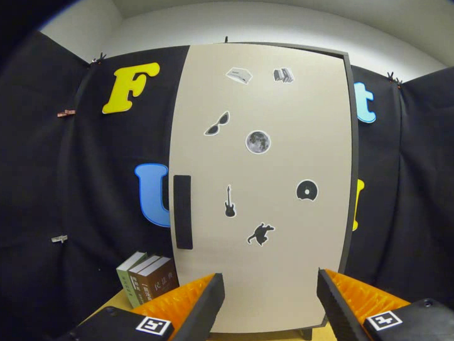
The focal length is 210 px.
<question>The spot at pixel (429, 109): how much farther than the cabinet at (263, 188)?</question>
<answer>26.4 cm</answer>
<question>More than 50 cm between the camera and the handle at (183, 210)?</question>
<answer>nope</answer>
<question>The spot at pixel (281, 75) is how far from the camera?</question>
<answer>34.4 cm</answer>
